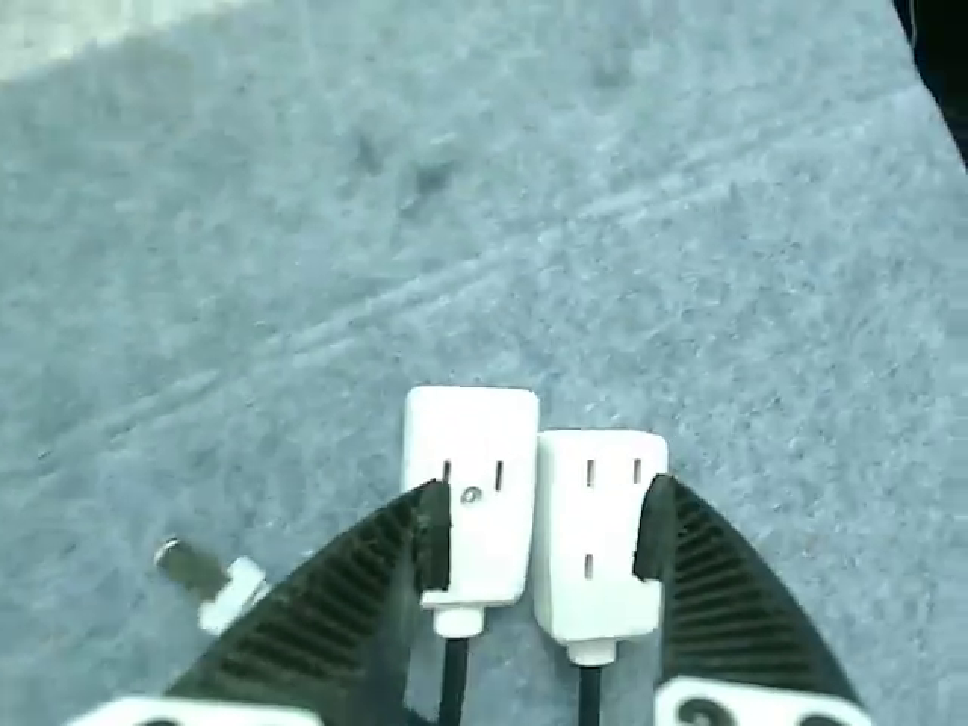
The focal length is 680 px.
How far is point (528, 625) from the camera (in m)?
0.174
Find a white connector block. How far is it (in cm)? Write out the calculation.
Location: (596, 472)
Edges: (593, 665), (604, 429)
Size in the image = √((604 − 593)² + (665 − 429)²) = 236 px
Real size ≈ 5.6 cm
Depth = focal length × real size ÷ size in the image = 680 × 5.6 ÷ 236 = 16.1 cm
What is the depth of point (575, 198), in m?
0.183
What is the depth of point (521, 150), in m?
0.181
